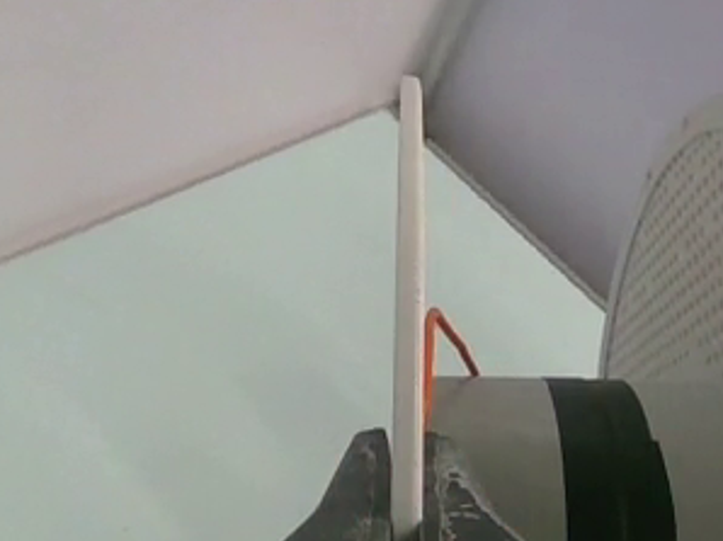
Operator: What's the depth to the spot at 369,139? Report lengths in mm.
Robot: 1029
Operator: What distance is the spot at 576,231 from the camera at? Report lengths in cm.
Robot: 104.9
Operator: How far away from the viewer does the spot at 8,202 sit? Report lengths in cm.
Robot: 73.9
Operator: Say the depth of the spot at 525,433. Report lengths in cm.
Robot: 17.6
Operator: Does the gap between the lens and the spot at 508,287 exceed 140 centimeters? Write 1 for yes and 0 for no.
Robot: 0
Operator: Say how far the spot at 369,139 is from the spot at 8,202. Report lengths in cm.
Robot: 41.2
